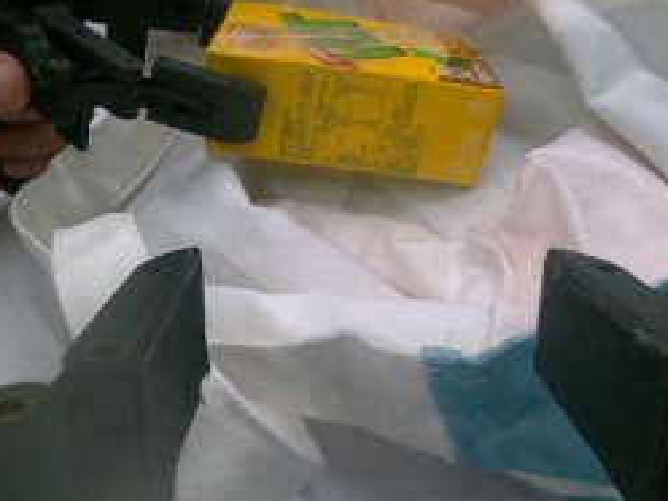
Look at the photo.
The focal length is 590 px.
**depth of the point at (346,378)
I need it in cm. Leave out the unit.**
13.7

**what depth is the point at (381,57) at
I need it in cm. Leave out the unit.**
21.7

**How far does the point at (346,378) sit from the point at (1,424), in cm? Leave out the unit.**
8.5

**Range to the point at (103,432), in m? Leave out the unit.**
0.069

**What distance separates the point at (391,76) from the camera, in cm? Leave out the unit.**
20.6

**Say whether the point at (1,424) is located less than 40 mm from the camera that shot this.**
Nope.

